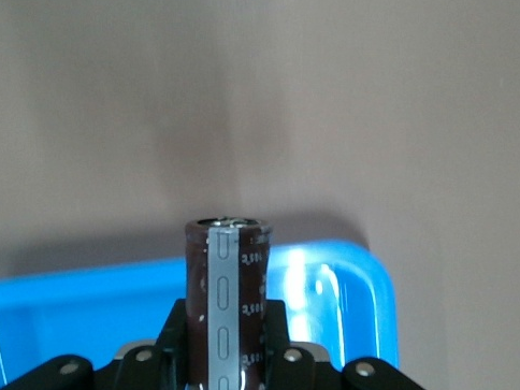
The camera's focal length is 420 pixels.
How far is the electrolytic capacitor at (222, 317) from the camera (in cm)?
13.6
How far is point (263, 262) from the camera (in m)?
0.135
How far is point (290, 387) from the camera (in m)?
0.099
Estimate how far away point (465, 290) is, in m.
0.264
